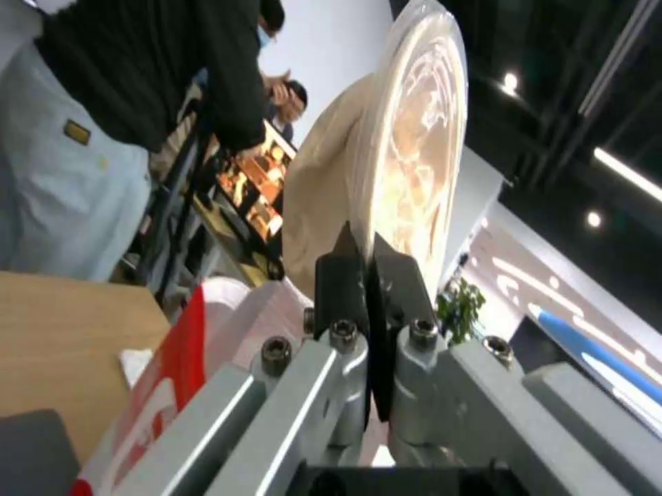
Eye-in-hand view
Operator: Can you see whether point (118, 440) or point (303, 246) is farther from the camera?
Robot: point (118, 440)
Operator: I need to know which of point (358, 46) and point (27, 300) is farther from the camera.
Robot: point (358, 46)
Operator: Judge whether point (252, 65) lies more than 0.7 meters away from the camera. Write 1 for yes and 0 for no.
Robot: 1
